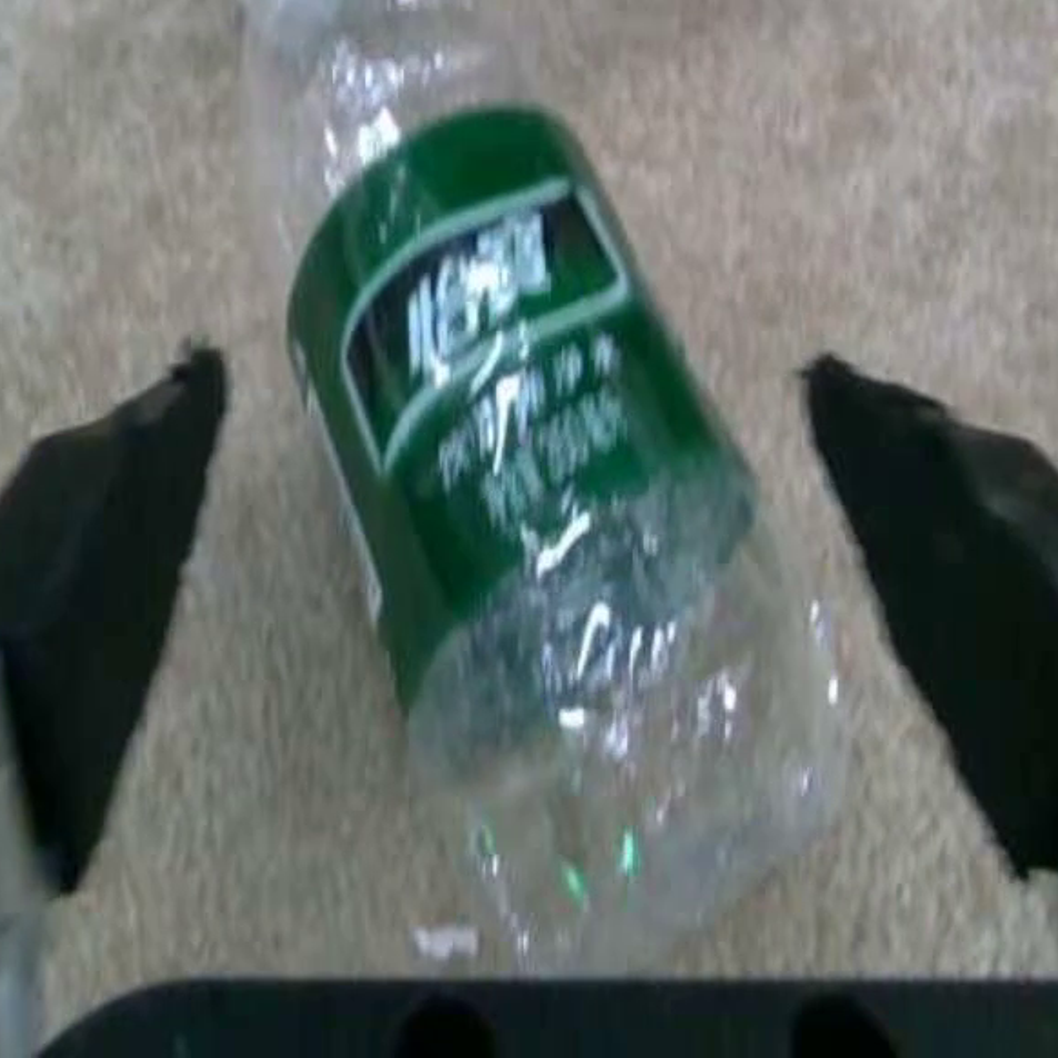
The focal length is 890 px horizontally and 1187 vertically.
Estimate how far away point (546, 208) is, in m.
0.117
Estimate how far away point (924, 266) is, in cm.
20.4
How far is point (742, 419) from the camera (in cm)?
18.1
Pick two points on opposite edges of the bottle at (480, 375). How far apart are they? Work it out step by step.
Physical size ≈ 4.6 cm
Edges: (327, 449), (649, 296)
Size in pixels = √((649 - 327)² + (449 - 296)²) = 357 px
